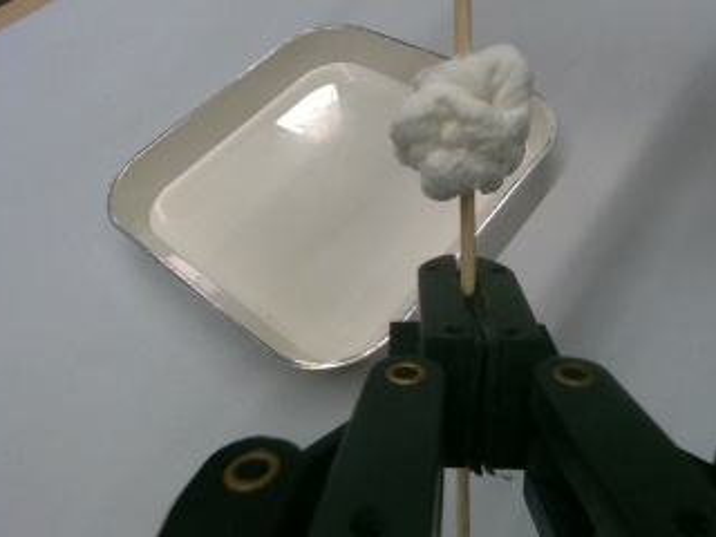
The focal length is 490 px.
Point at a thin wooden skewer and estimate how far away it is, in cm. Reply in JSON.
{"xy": [466, 283], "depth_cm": 9.8}
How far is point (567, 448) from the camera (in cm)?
6.0
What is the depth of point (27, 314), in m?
0.196
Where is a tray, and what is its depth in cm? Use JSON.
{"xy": [271, 202], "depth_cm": 21.0}
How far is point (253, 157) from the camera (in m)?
0.227
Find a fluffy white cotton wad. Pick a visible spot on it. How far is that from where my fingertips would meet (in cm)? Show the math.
Where the fingertips would meet: pixel (456, 296), depth ≈ 11.2 cm
Fluffy white cotton wad: pixel (462, 121), depth ≈ 8.5 cm
Forward = object depth - fingertip depth = 8.5 - 11.2 = -2.7 cm
Right of the fingertips ≈ -0.1 cm
Down from the fingertips ≈ -3.2 cm
Total distance = sqrt(forward^2 + right^2 + down^2) = sqrt((-2.7)^2 + (-0.1)^2 + (-3.2)^2) = 4.2 cm
